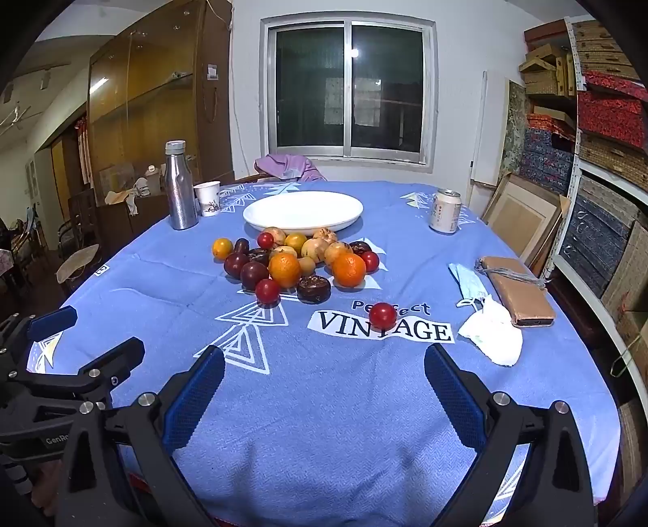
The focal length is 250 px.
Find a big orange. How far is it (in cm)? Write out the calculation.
Pixel: (349, 269)
Edge pixels: (341, 254), (357, 285)
Apparent span = √((357 − 341)² + (285 − 254)²) = 35 px
Actual span ≈ 4.6 cm
Distance from the camera = focal length × actual span ÷ apparent span = 250 × 4.6 ÷ 35 = 32.9 cm
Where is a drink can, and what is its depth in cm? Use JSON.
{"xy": [446, 207], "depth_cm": 47.1}
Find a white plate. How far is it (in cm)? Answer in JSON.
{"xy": [307, 211], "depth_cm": 57.9}
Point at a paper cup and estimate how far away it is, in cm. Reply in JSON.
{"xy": [205, 191], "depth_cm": 56.1}
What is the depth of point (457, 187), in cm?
148.9
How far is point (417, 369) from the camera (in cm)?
22.1
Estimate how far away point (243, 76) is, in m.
1.227
